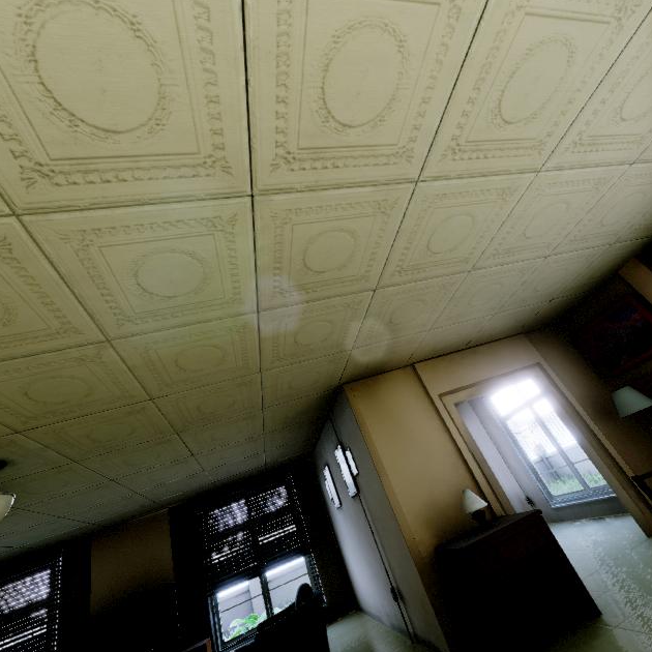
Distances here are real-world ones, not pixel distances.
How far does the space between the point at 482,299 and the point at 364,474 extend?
258 centimetres

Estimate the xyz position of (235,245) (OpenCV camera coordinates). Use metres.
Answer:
(-0.53, -0.47, 1.93)

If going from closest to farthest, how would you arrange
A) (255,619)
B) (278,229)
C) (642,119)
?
1. (278,229)
2. (642,119)
3. (255,619)

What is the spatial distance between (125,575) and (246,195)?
7345mm

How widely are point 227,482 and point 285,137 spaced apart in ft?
22.2

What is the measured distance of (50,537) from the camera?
551cm

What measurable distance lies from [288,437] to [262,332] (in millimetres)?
3299

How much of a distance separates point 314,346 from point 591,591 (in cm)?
356

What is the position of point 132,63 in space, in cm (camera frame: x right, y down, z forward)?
(-67, -91, 114)

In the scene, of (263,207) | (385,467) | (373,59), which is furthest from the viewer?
(385,467)

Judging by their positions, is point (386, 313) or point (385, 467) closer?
point (386, 313)

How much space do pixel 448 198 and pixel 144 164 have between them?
1794 millimetres

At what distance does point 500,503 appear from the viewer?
3761 mm

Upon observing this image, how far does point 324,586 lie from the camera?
248 inches

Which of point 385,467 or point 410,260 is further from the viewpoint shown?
point 385,467

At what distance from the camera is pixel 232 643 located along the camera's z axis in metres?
5.70

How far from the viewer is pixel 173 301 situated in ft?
6.96

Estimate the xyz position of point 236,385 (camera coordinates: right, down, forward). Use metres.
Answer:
(-0.91, 0.60, 3.37)

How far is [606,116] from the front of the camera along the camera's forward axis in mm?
2101

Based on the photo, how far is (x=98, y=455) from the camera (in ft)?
11.8

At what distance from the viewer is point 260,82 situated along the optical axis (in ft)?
4.31

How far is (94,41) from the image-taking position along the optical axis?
3.51 feet

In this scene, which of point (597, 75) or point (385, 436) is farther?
point (385, 436)
